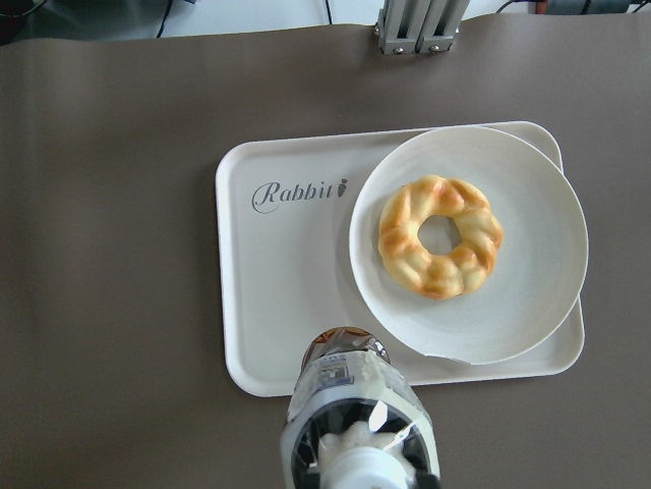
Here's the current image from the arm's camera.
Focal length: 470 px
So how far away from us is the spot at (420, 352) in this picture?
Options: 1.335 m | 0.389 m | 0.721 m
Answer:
0.389 m
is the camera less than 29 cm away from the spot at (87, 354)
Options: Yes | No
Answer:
No
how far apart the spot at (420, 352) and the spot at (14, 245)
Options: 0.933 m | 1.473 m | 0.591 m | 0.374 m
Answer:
0.374 m
